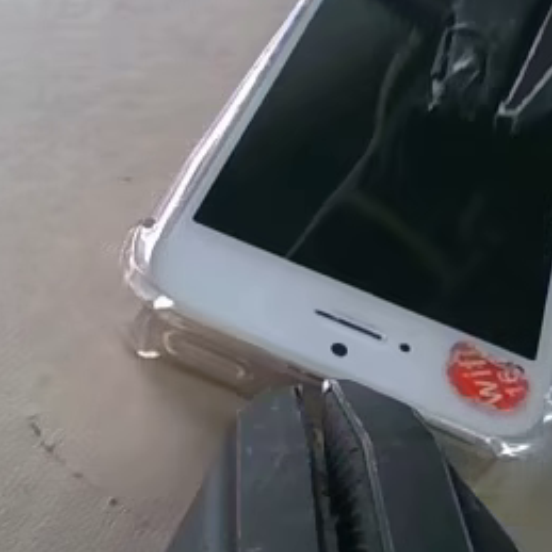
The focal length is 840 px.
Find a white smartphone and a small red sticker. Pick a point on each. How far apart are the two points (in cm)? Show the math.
White smartphone: pixel (395, 201), depth ≈ 12.6 cm
Small red sticker: pixel (474, 376), depth ≈ 11.0 cm
Offset in the image plane ≈ 2.7 cm
Depth offset = 12.6 − 11.0 = 1.6 cm
Distance = √(offset in the image plane² + depth offset²) = √(2.7² + 1.6²) = 3.1 cm
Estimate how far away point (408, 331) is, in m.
0.11
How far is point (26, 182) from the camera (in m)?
0.13
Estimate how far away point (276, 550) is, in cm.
6.5
